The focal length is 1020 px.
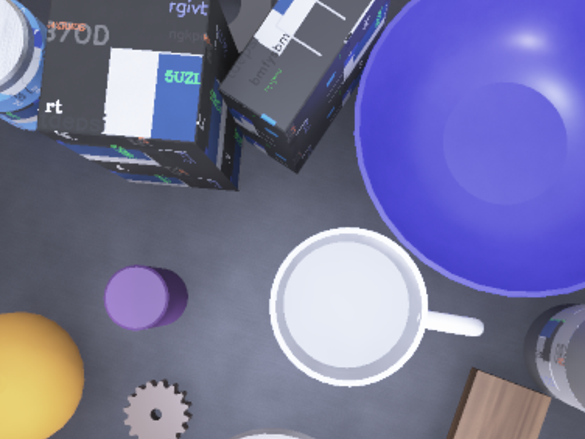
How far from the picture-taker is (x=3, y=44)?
1.763 feet

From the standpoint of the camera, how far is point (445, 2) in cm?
60.9

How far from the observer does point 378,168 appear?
2.014 ft

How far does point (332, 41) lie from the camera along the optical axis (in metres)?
0.485

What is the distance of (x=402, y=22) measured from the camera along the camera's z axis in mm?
593
